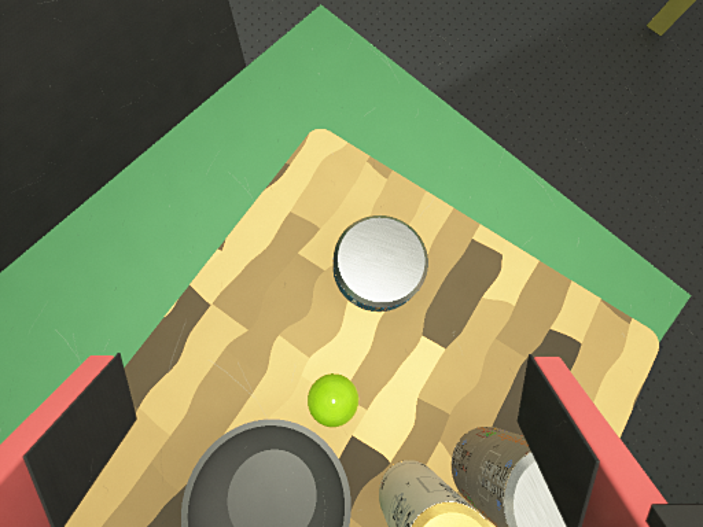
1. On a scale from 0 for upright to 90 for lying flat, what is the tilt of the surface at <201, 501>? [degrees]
roughly 34 deg
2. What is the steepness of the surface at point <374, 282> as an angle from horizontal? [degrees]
roughly 0 deg
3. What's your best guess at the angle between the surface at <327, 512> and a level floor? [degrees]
roughly 48 deg
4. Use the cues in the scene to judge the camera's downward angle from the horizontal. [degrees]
roughly 75 deg
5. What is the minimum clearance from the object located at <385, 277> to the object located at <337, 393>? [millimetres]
roughly 62 mm
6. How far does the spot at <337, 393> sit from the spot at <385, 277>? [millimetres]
roughly 104 mm
